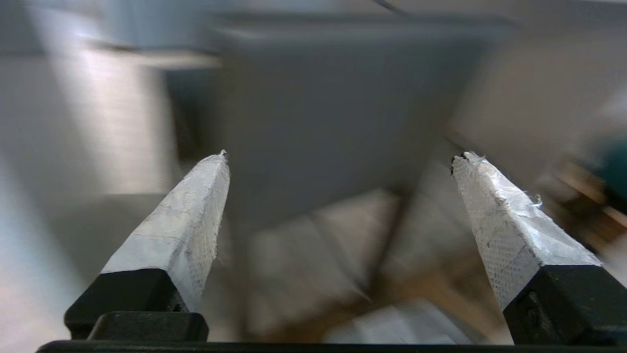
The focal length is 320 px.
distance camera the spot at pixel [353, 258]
It's 105 cm away.

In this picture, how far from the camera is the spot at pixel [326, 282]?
Roughly 97 cm.

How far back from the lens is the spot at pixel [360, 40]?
About 29 cm.

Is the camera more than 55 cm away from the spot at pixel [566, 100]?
Yes

